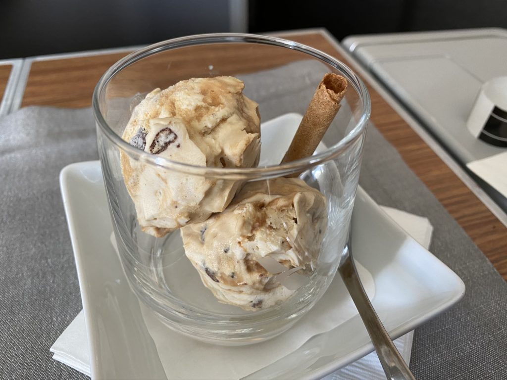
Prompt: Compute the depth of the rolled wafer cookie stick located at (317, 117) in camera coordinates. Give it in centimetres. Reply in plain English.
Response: I'd estimate 20.9 cm.

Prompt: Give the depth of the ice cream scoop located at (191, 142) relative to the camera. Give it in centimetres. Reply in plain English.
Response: It's about 18.2 cm away.

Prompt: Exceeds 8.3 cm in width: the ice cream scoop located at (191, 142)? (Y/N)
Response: N

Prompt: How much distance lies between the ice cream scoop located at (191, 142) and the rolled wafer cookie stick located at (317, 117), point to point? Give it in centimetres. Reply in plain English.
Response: Close to 4.7 cm.

